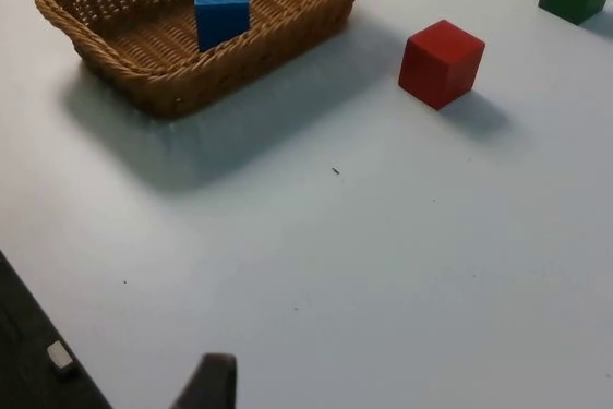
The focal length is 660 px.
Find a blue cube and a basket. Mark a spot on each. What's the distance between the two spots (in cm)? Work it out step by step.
Blue cube: pixel (221, 9), depth ≈ 60.3 cm
Basket: pixel (151, 91), depth ≈ 53.8 cm
Offset in the image plane ≈ 10.2 cm
Depth offset = 60.3 - 53.8 = 6.5 cm
Distance = √(offset in the image plane² + depth offset²) = √(10.2² + 6.5²) = 12.1 cm
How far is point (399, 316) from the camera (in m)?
0.46
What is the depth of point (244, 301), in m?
0.46
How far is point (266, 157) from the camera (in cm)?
56.1
